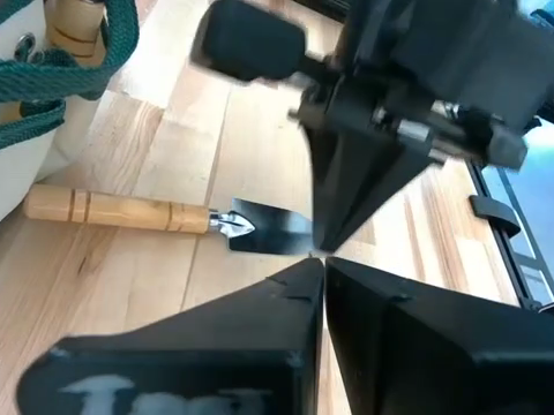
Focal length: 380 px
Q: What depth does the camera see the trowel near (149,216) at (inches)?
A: 8.6
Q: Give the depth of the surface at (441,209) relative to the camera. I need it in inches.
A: 13.6
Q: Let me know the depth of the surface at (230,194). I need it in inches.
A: 10.2
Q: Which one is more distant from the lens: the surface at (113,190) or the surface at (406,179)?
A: surface at (113,190)
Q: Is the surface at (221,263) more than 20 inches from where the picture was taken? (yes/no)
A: No
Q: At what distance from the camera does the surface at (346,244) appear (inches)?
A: 10.7
